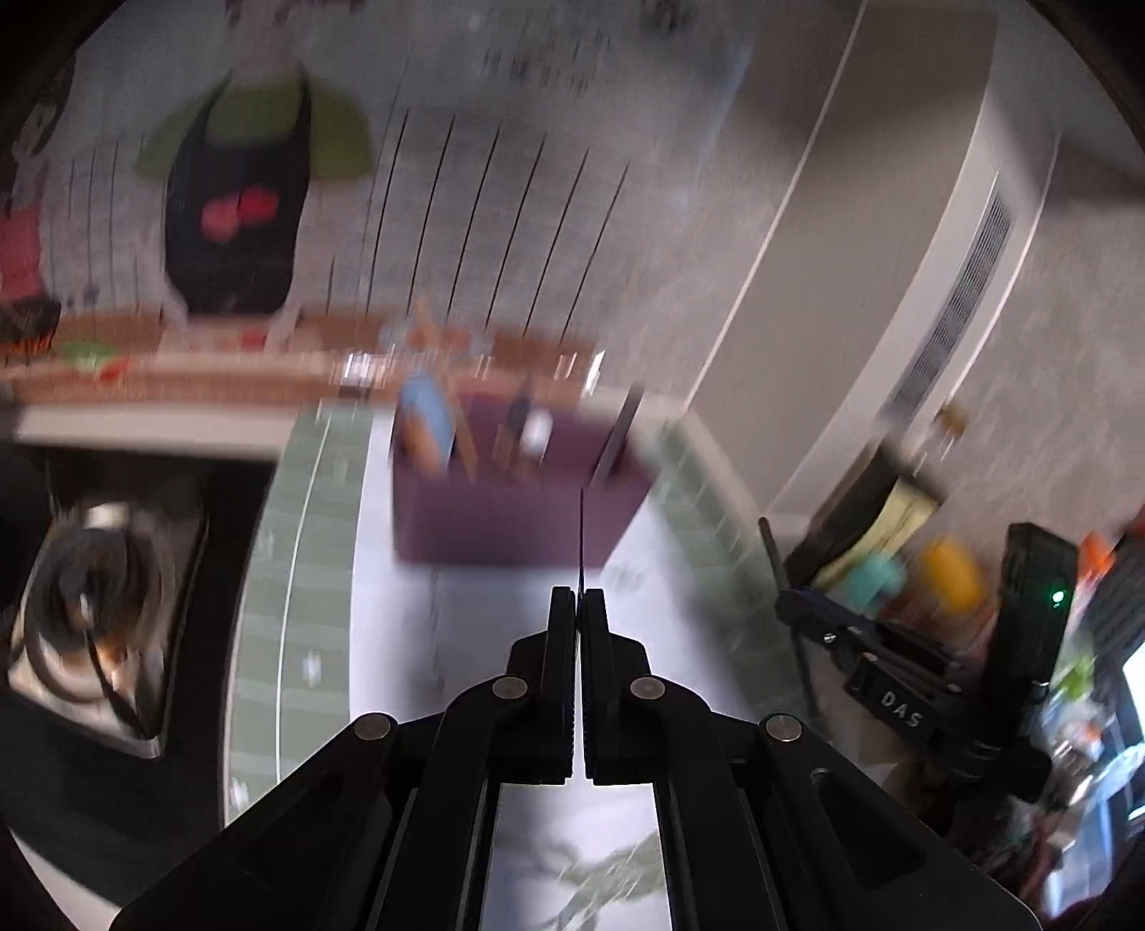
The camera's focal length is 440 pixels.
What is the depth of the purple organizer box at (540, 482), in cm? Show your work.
Actual span ≈ 17.9 cm
Opposite edges: (393, 479), (650, 485)
Span in pixels = √((650 - 393)² + (485 - 479)²) = 257 px
Depth = focal length × actual span / span in pixels = 440 × 17.9 / 257 = 30.6 cm
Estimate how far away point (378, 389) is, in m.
0.419
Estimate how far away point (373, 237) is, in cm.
32.1
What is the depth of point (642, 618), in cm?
36.1
